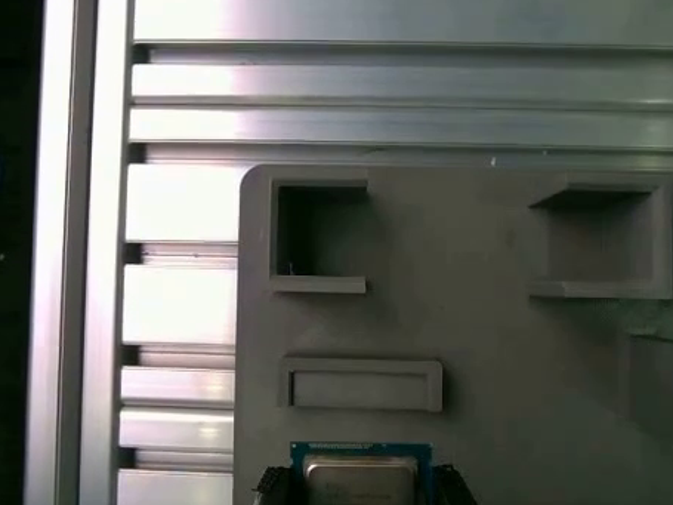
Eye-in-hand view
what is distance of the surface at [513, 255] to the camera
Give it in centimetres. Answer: 21.8 centimetres
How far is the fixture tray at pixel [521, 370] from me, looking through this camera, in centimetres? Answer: 21.6 centimetres
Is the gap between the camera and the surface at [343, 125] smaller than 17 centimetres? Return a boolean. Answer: False
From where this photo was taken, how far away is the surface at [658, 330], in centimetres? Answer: 21.6 centimetres
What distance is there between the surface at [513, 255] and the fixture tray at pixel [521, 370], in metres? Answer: 0.043 metres
